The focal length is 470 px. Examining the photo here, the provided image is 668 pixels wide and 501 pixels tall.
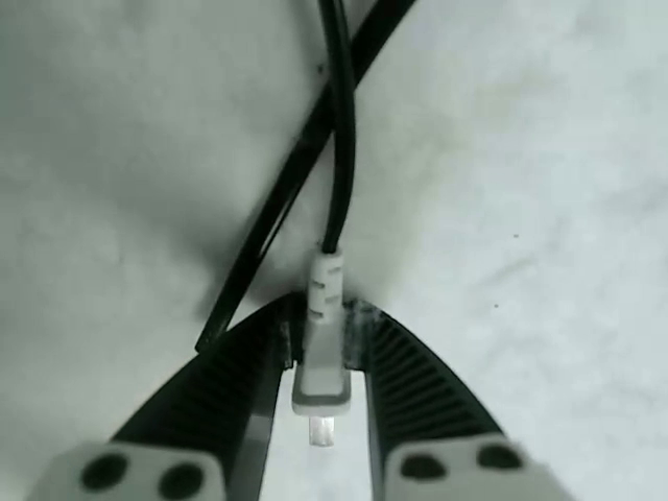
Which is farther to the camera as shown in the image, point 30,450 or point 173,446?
point 30,450

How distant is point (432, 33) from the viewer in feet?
0.303

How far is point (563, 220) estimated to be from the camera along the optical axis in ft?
0.365

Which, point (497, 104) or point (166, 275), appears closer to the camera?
point (497, 104)

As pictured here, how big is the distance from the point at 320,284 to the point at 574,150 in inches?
2.53

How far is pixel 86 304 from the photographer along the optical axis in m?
0.138

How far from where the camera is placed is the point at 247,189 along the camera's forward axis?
0.112m

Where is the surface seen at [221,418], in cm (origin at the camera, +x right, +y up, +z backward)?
(-2.0, -3.2, -8.9)

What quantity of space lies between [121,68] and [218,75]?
0.80 inches

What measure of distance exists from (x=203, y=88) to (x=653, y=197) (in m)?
0.101

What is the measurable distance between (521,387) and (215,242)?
100 mm

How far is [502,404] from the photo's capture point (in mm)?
149

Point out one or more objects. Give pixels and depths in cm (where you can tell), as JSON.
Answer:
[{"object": "black cable", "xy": [336, 125]}, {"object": "white two-prong plug", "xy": [318, 360], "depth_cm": 12.3}]

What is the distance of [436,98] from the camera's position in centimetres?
9.9

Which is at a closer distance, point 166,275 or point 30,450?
point 166,275

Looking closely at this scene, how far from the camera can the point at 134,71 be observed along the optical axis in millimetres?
99

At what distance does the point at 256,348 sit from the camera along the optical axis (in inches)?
4.29

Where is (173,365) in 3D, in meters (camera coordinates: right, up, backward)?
(-0.048, -0.038, -0.149)
